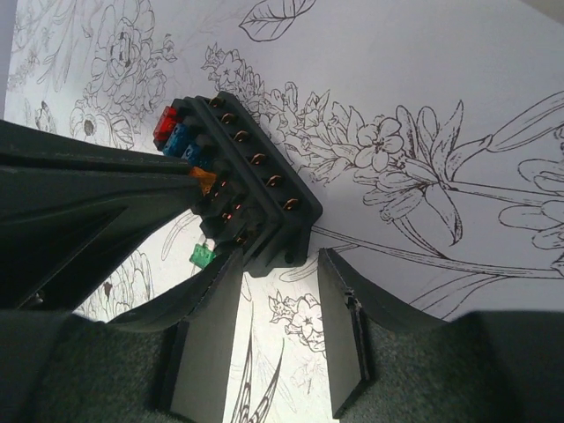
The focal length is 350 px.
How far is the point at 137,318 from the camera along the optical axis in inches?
2.83

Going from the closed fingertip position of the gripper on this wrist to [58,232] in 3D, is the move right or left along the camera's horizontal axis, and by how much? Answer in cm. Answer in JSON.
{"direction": "left", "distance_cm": 7.1}

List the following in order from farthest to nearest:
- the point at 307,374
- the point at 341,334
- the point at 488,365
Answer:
1. the point at 307,374
2. the point at 341,334
3. the point at 488,365

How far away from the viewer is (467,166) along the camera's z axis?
0.121 m

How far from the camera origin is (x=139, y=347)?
0.046 meters

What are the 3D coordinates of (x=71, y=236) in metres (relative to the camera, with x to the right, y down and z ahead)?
(-0.074, 0.008, 0.120)

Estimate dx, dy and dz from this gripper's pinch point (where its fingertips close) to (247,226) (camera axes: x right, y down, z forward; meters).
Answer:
(-0.011, -0.012, 0.004)

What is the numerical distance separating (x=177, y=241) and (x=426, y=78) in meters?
0.176

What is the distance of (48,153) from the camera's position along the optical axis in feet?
0.354

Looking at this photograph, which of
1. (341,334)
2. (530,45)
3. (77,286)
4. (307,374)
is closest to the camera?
(341,334)

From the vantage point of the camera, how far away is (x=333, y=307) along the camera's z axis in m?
0.103

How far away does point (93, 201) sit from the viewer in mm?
114

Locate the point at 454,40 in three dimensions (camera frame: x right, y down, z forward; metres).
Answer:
(0.061, -0.063, 0.124)

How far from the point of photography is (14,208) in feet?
0.295

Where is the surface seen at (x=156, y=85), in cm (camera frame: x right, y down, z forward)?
(-9.4, -9.4, 25.2)

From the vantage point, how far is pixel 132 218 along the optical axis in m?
0.137

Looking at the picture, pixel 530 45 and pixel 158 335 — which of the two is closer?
pixel 158 335

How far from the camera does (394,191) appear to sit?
13.8 centimetres

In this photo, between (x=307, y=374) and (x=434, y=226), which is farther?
(x=307, y=374)

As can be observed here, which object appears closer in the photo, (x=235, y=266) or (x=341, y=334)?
(x=341, y=334)

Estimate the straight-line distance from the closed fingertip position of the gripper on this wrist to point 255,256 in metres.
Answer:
0.011

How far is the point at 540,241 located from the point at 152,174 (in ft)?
0.448

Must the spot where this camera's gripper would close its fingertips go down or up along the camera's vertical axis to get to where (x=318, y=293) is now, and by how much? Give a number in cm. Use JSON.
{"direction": "down", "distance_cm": 1.9}

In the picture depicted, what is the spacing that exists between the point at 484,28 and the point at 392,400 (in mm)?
123

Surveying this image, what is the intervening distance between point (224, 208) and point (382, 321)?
4.06 inches

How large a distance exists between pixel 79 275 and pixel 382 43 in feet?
0.503

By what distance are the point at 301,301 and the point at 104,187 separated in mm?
99
